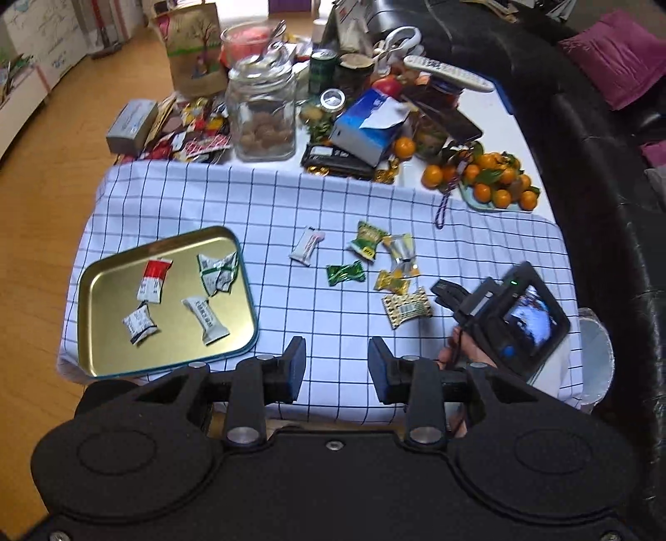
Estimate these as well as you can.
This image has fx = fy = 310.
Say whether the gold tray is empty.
No, it isn't empty.
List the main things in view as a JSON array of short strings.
["gold tray", "wrapped candies", "checked cloth", "glass jar", "oranges", "handheld device with a screen", "black couch", "pink cushion", "black gripper"]
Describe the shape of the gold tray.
It is a rectangle with rounded corners.
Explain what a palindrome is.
A palindrome is a word or phrase that reads the same forwards and backwards, such as "level".
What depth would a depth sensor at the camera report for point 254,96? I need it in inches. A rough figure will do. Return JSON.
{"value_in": 17}
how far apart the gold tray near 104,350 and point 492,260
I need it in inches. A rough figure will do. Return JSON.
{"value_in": 27}
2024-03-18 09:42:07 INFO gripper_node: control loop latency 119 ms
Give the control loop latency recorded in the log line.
119 ms
